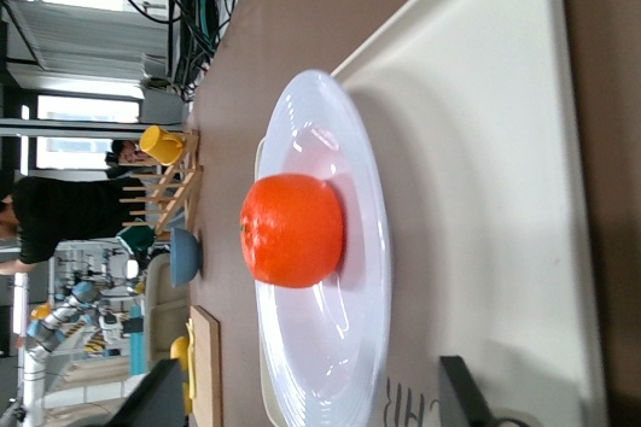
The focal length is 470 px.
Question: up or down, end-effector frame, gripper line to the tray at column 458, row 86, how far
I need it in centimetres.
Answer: 10.2 cm up

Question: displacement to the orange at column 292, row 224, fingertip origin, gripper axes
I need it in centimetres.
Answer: 1.7 cm to the left, 3.0 cm up, 11.2 cm forward

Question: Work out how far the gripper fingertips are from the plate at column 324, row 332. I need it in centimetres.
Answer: 15.7 cm

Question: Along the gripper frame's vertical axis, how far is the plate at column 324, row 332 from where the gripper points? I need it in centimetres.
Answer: 5.0 cm down

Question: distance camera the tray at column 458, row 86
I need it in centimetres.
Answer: 19.6 cm

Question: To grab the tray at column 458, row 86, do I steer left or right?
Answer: right

